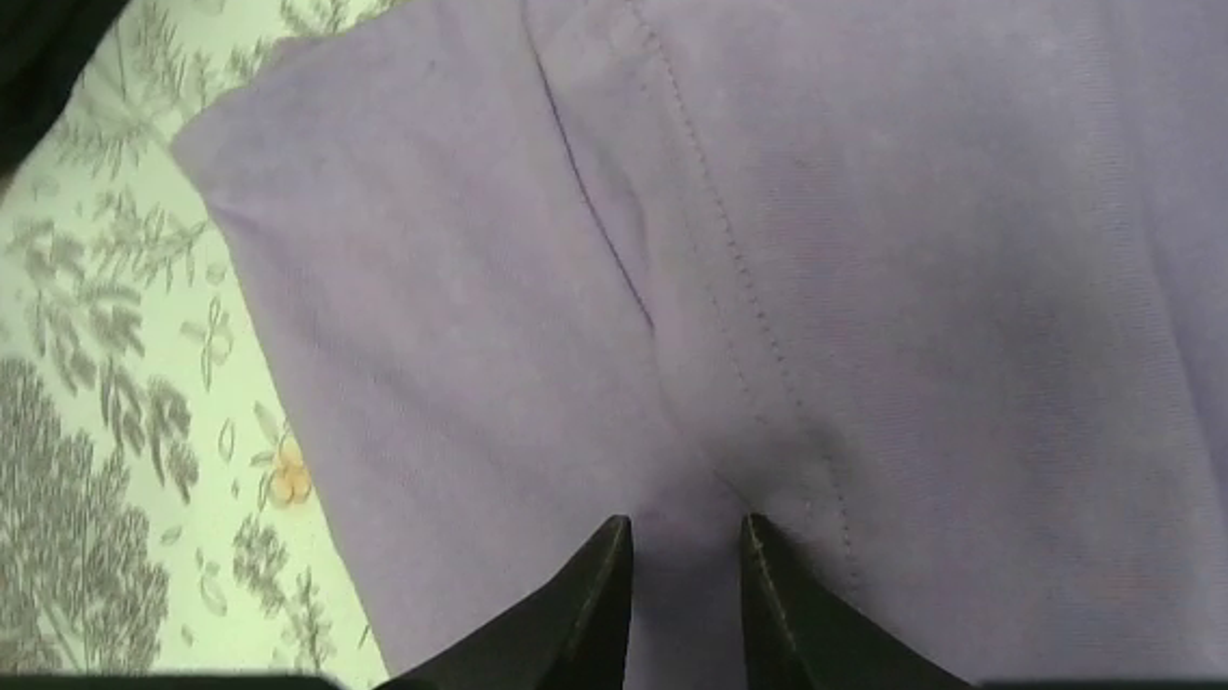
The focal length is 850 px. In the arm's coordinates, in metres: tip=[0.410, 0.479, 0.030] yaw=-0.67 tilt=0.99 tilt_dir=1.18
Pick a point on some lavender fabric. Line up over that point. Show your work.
Lavender fabric: pixel (939, 232)
Where the gripper would land: (691, 535)
Offset right in the picture: about 0.045 m
Offset up in the picture: about 0.048 m
Picture right, in the arm's axes = (cos(yaw), sin(yaw)) = (cos(-0.67), sin(-0.67)) = (0.784, -0.621)
Picture up, in the arm's axes = (-sin(yaw), cos(yaw)) = (0.621, 0.784)
Move = offset right * picture right + offset up * picture up = 0.045 * (0.784, -0.621) + 0.048 * (0.621, 0.784) = (0.065, 0.010) m
Target = tip + move = (0.410, 0.479) + (0.065, 0.010) = (0.475, 0.489) m
Distance to move = sqrt(0.065^2 + 0.010^2) = 0.066 m
Lined up before the move (within 0.02 m)? 0.066 >= 0.02, so no
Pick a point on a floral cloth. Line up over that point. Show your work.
Floral cloth: pixel (165, 546)
Where the gripper would land: (691, 535)
Offset right in the picture: about -0.150 m
Offset up in the picture: about -0.008 m
Picture right, in the arm's axes = (cos(yaw), sin(yaw)) = (cos(-0.67), sin(-0.67)) = (0.784, -0.621)
Picture up, in the arm's axes = (-sin(yaw), cos(yaw)) = (0.621, 0.784)
Move = offset right * picture right + offset up * picture up = -0.150 * (0.784, -0.621) + (-0.008) * (0.621, 0.784) = (-0.123, 0.087) m
Target = tip + move = (0.410, 0.479) + (-0.123, 0.087) = (0.287, 0.566) m
Distance to move = sqrt((-0.123)^2 + 0.087^2) = 0.151 m
Lined up before the move (within 0.02 m)? 0.151 >= 0.02, so no
